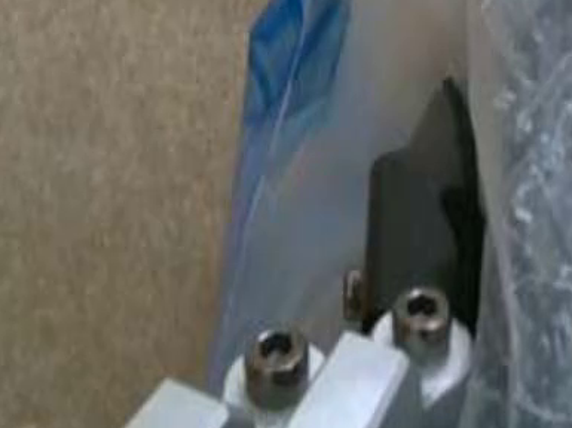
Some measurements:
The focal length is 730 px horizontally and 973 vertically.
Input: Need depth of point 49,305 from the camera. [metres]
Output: 0.451 m
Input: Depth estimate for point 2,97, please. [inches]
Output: 19.2 in
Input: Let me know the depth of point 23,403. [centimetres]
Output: 43.4 cm
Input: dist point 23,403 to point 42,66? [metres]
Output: 0.163 m
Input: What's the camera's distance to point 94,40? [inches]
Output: 19.9 in
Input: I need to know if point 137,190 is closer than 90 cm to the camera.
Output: yes
